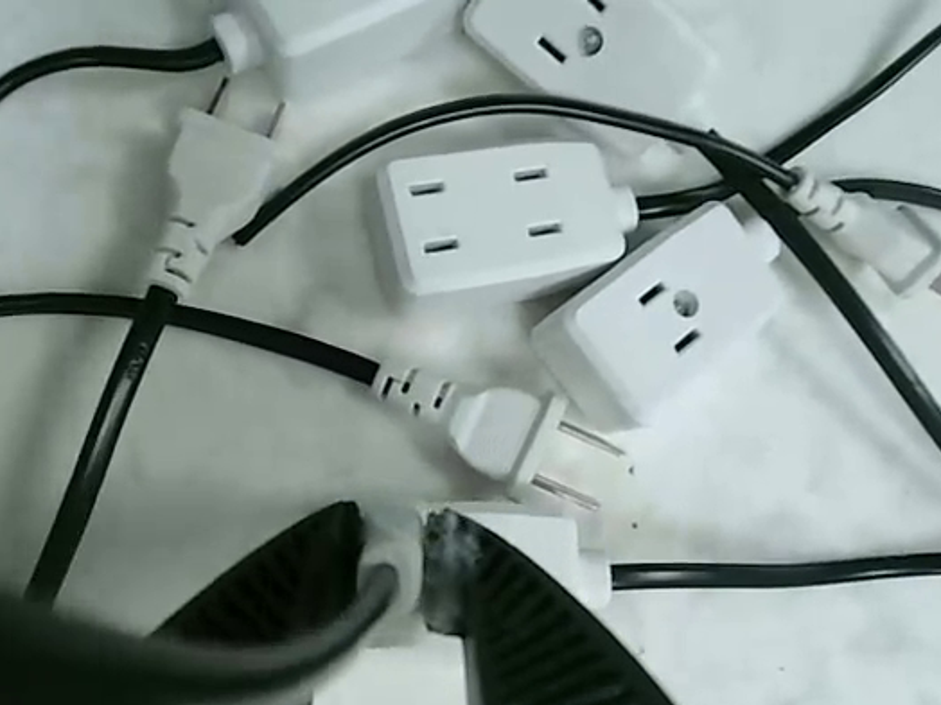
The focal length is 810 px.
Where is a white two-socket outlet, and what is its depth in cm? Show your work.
Location: (505, 219)
Endpoints: (500, 146), (520, 297)
Size in the image = sqrt((520 - 500)^2 + (297 - 146)^2) = 152 px
Physical size: about 3.2 cm
Depth = focal length * physical size / size in the image = 810 * 3.2 / 152 = 17.1 cm
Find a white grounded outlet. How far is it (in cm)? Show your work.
Location: (676, 314)
Endpoints: (564, 392), (752, 254)
Size in the image = sqrt((752 - 564)^2 + (392 - 254)^2) = 233 px
Physical size: about 5.2 cm
Depth = focal length * physical size / size in the image = 810 * 5.2 / 233 = 18.1 cm
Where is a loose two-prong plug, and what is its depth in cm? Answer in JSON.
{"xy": [532, 440], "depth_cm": 17.6}
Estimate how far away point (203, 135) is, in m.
0.17
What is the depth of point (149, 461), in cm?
16.7
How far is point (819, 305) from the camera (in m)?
0.20
